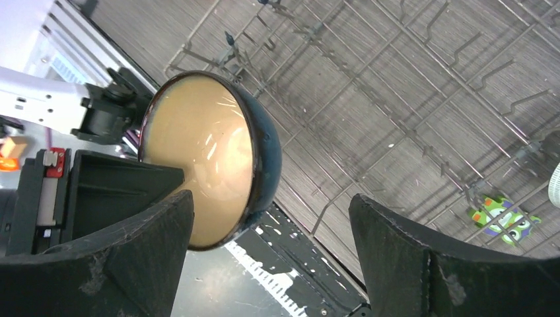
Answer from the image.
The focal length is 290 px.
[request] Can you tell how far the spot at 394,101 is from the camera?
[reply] 16.5in.
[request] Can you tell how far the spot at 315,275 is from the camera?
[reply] 19.2in.
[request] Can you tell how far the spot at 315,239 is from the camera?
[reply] 19.0in.
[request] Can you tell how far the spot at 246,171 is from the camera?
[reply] 8.9in.
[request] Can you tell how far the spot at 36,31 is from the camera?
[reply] 23.3in.
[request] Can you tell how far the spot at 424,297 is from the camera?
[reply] 2.9in.
